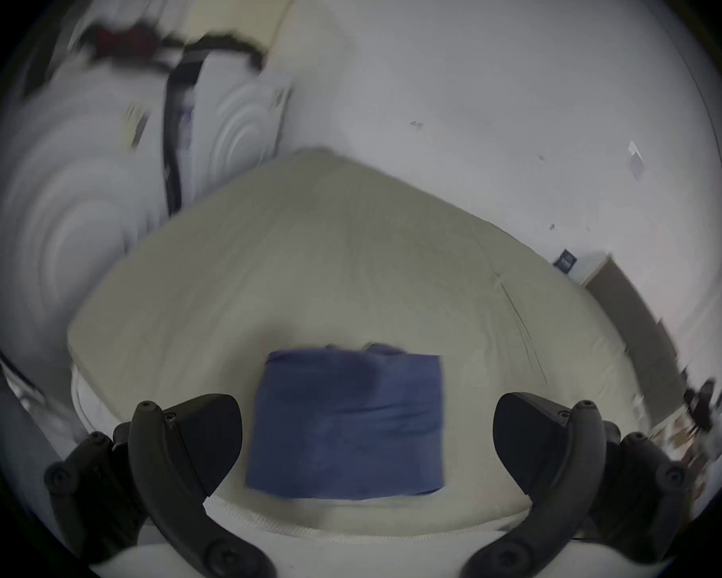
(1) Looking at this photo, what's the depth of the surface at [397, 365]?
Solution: 0.326 metres
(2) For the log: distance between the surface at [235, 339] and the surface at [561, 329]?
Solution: 0.899 metres
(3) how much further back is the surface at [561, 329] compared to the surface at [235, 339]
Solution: 0.259 metres
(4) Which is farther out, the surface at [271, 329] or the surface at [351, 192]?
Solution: the surface at [351, 192]
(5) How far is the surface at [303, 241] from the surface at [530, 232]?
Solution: 1.252 metres
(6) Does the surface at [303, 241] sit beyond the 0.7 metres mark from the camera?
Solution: no
